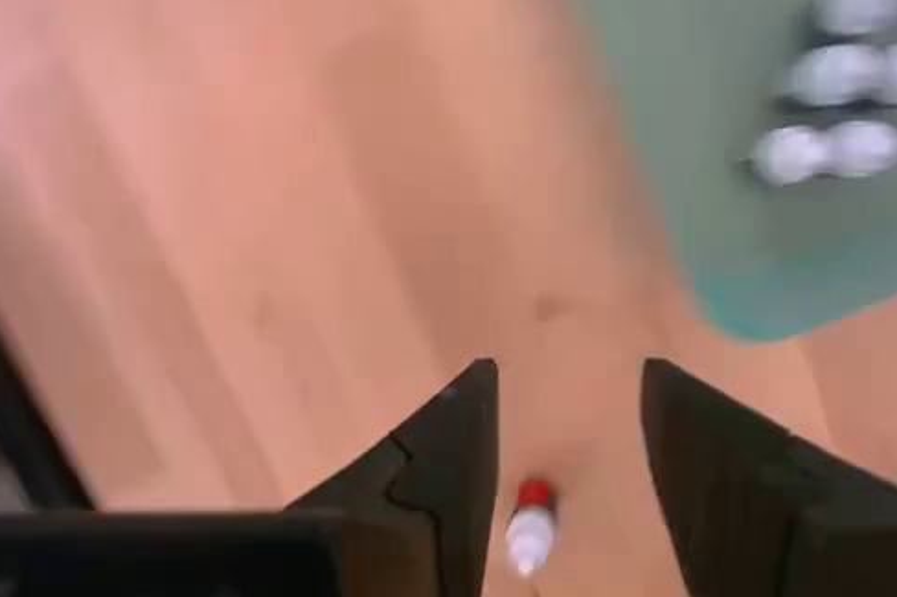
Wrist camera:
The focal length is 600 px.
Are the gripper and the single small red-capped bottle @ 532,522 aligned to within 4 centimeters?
no
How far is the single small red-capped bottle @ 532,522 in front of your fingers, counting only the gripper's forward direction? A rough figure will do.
about 9 centimeters
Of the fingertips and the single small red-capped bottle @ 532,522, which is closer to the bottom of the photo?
the single small red-capped bottle @ 532,522
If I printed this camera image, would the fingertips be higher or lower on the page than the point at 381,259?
lower
